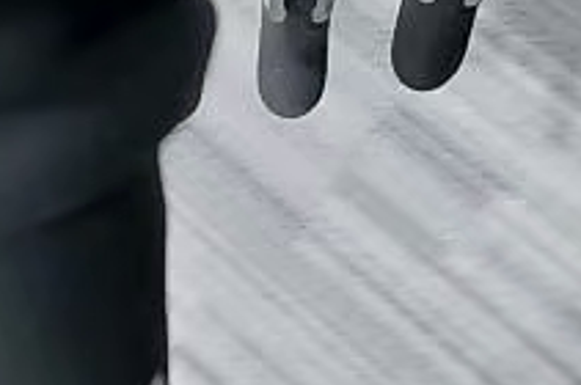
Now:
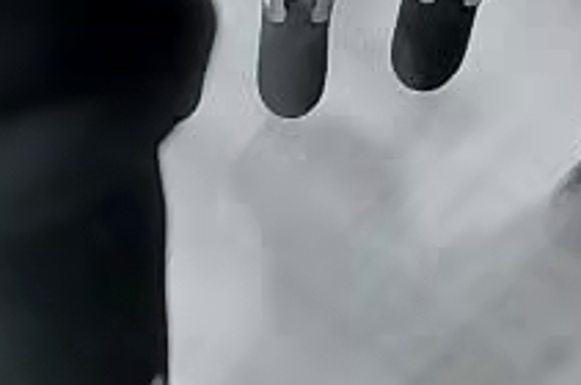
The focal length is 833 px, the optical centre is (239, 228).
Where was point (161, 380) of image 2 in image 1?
on the gripper
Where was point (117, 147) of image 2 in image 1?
on the gripper
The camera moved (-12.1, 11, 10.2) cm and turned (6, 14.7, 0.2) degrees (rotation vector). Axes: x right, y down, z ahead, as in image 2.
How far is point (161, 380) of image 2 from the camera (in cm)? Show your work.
Match in image 1: it moves with the camera, so can't triangulate
Depth by eye ≈ 9.6 cm
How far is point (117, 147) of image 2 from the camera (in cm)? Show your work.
Match in image 1: it moves with the camera, so can't triangulate
Depth by eye ≈ 7.4 cm
